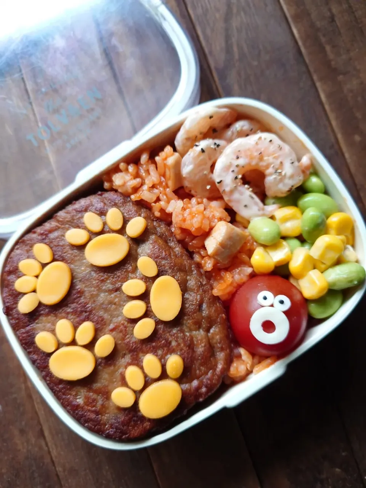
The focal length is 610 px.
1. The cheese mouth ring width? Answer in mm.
14
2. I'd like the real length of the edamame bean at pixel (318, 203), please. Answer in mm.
15
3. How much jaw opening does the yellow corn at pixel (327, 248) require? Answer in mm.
10
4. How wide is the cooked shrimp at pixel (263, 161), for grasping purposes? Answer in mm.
35
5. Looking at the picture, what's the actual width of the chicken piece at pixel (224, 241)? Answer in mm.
14
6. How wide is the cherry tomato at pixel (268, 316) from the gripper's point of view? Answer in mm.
28
